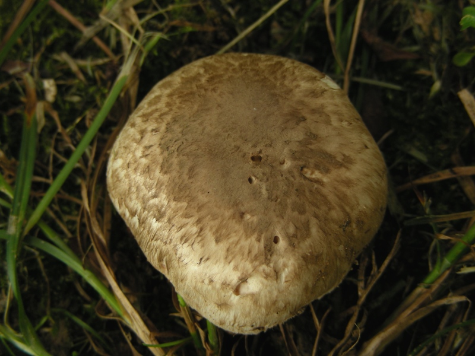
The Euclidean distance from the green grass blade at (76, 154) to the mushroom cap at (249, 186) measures 70 millimetres.
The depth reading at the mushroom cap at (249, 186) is 150 millimetres.
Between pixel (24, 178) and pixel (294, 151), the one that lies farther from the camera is pixel (24, 178).
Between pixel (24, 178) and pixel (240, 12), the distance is 112 millimetres.
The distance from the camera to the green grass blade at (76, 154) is 181 millimetres.
